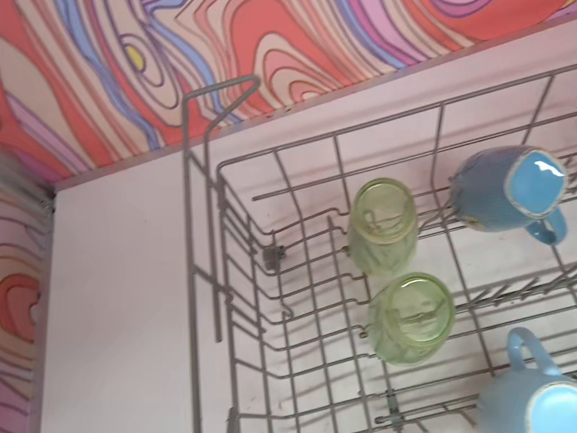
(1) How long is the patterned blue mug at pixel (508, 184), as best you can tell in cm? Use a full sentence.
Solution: Along its longest axis, the patterned blue mug at pixel (508, 184) measures 10.2 cm.
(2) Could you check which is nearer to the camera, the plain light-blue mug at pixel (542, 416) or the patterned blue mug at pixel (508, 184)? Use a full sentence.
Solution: Of the plain light-blue mug at pixel (542, 416) and the patterned blue mug at pixel (508, 184), nearest the camera position is the plain light-blue mug.
